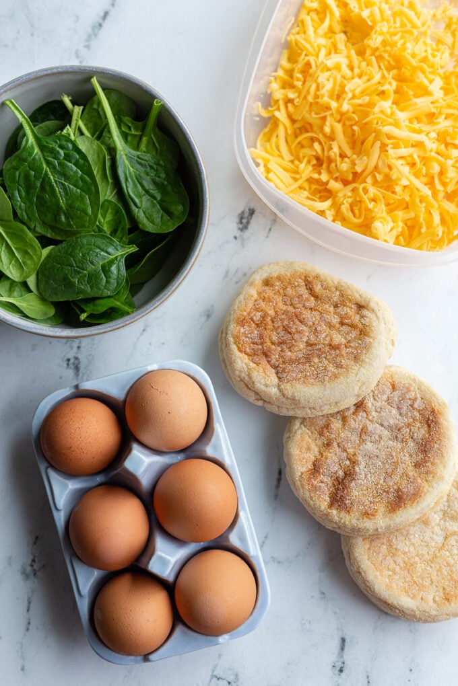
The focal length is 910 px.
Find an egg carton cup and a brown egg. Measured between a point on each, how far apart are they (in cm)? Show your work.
Egg carton cup: pixel (143, 481), depth ≈ 46.8 cm
Brown egg: pixel (215, 592), depth ≈ 44.5 cm
Difference in the image plane ≈ 6.3 cm
Depth difference = 46.8 - 44.5 = 2.3 cm
Distance = sqrt(difference in the image plane^2 + depth difference^2) = sqrt(6.3^2 + 2.3^2) = 6.7 cm
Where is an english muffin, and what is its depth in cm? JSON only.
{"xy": [304, 339], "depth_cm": 49.9}
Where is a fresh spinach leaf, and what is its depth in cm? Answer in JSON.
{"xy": [146, 182], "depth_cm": 47.3}
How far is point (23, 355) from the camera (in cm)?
51.3
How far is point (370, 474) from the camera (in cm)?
49.3
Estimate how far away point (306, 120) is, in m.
0.499
